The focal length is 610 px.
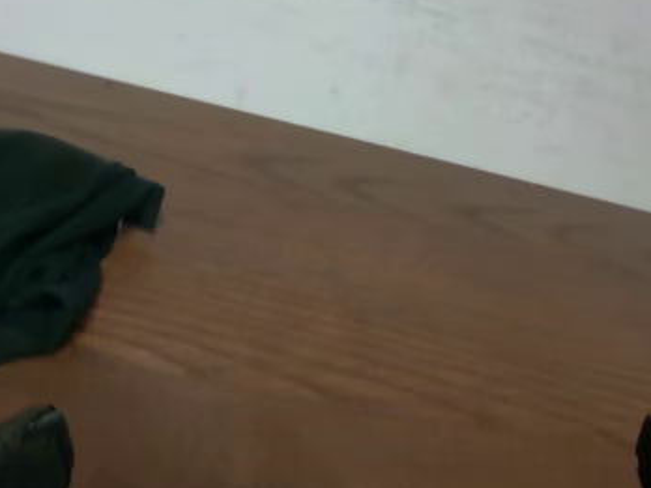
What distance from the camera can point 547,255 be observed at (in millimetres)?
516

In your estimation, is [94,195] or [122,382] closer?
[122,382]

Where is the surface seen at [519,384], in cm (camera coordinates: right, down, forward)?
(12.0, 8.7, 37.3)

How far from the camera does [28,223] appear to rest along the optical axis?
0.34 meters

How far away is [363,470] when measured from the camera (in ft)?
0.97

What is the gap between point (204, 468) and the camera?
27.8 cm

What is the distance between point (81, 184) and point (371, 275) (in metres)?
0.20

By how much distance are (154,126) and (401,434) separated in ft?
1.15

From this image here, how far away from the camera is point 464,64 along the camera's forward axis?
575 mm

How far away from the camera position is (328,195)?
1.673 ft

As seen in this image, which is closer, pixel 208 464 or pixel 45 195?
pixel 208 464

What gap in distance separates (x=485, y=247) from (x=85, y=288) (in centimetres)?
31.3

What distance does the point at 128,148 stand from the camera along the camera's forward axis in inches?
19.41

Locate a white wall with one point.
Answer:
[504, 15]

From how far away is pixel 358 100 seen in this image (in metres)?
0.60

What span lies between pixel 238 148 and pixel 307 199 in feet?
0.29

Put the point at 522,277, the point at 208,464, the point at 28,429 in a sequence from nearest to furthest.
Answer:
the point at 28,429 < the point at 208,464 < the point at 522,277

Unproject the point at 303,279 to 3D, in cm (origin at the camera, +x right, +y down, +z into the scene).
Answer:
(-1.4, 2.3, 40.8)
